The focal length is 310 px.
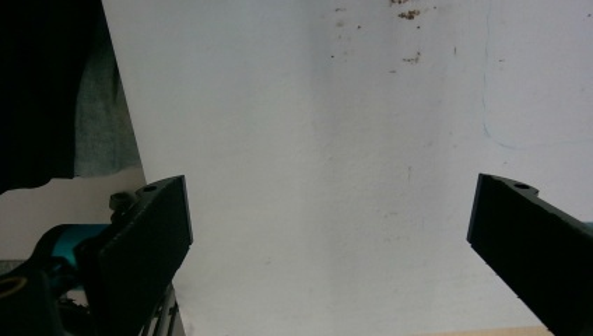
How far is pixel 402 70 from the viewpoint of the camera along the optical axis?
247 mm

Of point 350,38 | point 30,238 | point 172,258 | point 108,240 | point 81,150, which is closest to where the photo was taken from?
point 108,240

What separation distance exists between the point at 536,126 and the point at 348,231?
186mm

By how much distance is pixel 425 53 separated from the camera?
0.244m

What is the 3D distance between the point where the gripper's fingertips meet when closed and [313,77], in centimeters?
15.9

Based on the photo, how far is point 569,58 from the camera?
0.245 m

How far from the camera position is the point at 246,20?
238 mm

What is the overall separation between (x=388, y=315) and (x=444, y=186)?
0.483ft

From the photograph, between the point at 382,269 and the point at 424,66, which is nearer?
the point at 424,66

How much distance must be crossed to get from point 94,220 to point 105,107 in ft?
2.778

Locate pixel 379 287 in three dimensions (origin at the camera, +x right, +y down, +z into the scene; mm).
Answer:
(84, 121, 305)

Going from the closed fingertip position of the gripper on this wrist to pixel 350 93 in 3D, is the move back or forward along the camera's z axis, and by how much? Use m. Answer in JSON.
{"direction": "forward", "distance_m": 0.140}

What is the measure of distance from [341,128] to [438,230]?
136mm

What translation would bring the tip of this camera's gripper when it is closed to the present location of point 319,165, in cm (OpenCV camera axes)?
(1.2, -0.8, 15.8)

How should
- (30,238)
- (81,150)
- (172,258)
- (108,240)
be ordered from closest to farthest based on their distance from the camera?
(108,240)
(172,258)
(81,150)
(30,238)

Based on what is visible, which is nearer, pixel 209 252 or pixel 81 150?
pixel 209 252

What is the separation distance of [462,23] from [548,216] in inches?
8.73

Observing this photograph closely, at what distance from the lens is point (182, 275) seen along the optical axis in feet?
0.994

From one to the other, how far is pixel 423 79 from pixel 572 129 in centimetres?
14.1

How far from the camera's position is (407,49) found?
0.243 m

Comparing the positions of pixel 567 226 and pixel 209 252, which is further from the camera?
pixel 209 252

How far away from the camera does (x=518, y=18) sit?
237 mm

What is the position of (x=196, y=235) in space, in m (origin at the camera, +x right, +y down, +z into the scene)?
(-0.095, 0.065, 0.291)

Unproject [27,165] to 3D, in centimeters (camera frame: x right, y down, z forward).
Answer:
(-30.1, -0.2, 33.7)

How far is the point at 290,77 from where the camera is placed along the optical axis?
0.250m

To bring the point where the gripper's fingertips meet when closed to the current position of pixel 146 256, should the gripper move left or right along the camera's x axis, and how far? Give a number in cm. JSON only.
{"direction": "left", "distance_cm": 4.5}

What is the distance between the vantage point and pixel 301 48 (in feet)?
0.798
